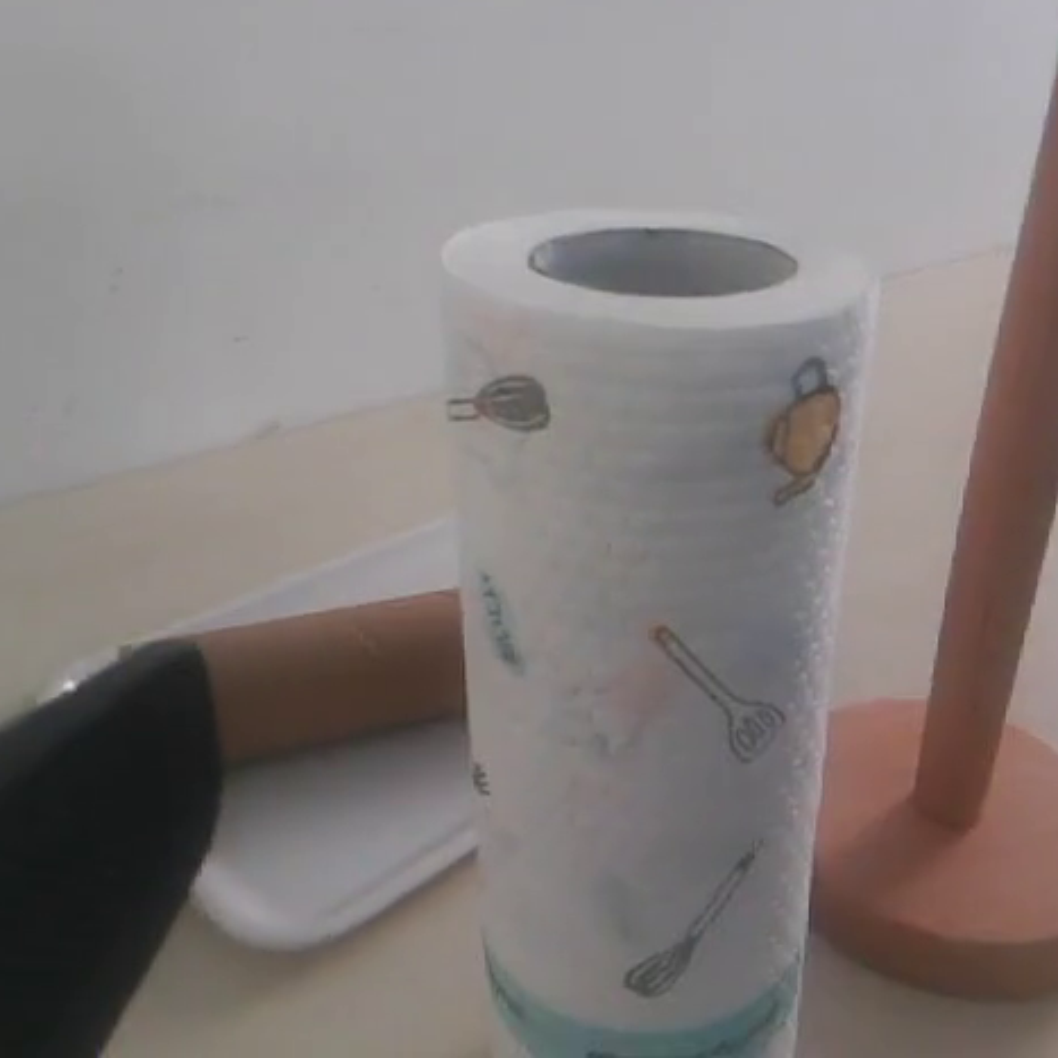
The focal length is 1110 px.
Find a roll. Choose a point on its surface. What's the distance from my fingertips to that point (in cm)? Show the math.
Where the fingertips would meet: at (686, 761), depth: about 12.0 cm
Roll: at (658, 368), depth: about 17.7 cm
Ahead = object depth - fingertip depth = 17.7 - 12.0 = 5.7 cm
Right of the fingertips: about -0.4 cm
Down from the fingertips: about -4.7 cm
Straight-line distance = sqrt(ahead^2 + right^2 + down^2) = sqrt(5.7^2 + (-0.4)^2 + (-4.7)^2) = 7.4 cm
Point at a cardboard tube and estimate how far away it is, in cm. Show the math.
Position in the image: (320, 678)
Edge pixels: (325, 613), (347, 738)
Apparent size = sqrt((347 - 325)^2 + (738 - 613)^2) = 127 px
Actual size: about 4.8 cm
Distance from the camera = focal length * actual size / apparent size = 1110 * 4.8 / 127 = 42.0 cm
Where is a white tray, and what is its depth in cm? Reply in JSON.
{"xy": [329, 832], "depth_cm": 39.3}
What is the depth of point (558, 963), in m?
0.239
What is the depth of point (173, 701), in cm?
10.5
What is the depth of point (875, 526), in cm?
63.0
